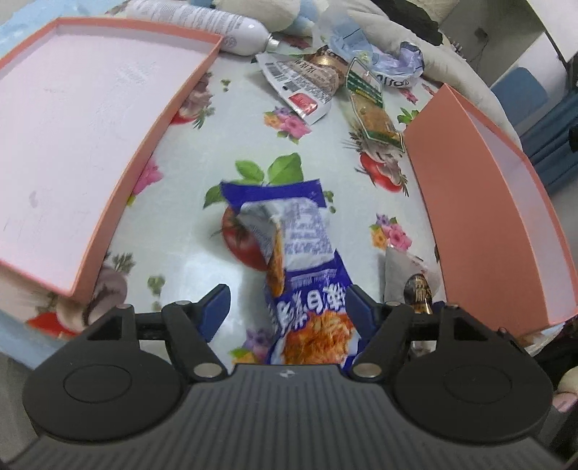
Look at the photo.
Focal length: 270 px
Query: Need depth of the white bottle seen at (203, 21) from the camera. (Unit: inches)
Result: Estimated at 10.7 in.
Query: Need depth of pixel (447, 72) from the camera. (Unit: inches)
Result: Estimated at 23.1 in.
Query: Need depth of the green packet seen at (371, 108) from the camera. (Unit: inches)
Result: Estimated at 14.0 in.
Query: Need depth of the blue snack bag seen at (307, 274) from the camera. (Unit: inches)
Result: Estimated at 7.6 in.
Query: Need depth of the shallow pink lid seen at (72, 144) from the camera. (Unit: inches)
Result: Estimated at 7.0 in.
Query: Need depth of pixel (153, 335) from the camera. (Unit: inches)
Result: Estimated at 3.4 in.
